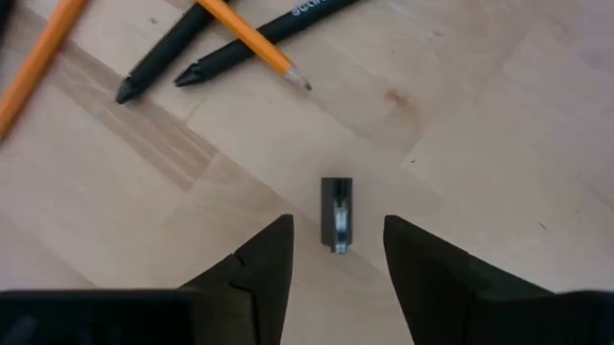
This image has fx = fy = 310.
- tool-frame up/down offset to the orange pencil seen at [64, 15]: 7.5 cm up.
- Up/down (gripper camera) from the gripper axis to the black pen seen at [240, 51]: Up.
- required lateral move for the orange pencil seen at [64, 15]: Left.
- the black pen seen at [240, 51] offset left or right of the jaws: 4.3 cm left.
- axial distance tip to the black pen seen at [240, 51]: 6.3 cm.
